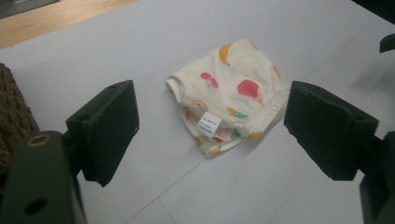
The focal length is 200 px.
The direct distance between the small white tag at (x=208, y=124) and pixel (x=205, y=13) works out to 24.3 centimetres.
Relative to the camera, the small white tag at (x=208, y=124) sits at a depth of 21.6 centimetres.
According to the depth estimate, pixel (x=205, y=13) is 36.5 centimetres from the camera.
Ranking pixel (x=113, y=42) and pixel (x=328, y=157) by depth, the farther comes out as pixel (x=113, y=42).
